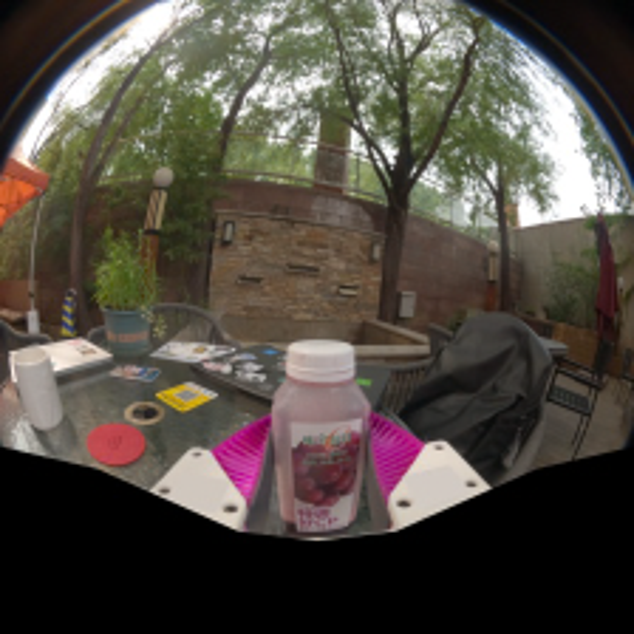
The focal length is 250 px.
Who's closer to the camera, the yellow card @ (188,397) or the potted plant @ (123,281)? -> the yellow card
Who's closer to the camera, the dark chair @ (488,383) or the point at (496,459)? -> the point at (496,459)
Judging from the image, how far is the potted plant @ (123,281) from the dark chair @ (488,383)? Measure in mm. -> 819 millimetres
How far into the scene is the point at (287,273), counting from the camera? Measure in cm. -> 316.5 centimetres
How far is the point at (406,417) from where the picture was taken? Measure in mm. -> 516 millimetres
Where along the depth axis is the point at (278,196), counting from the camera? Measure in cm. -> 297.1 centimetres
